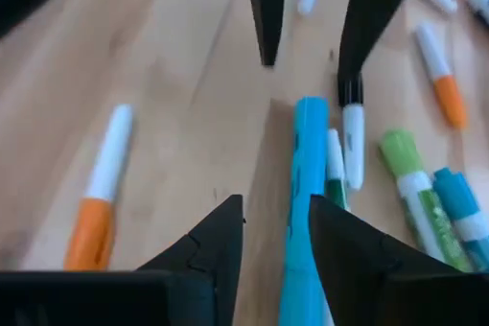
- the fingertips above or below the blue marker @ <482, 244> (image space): above
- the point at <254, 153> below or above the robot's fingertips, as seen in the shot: above
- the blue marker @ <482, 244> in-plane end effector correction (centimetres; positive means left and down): [-12, 5]
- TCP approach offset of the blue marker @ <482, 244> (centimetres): 4
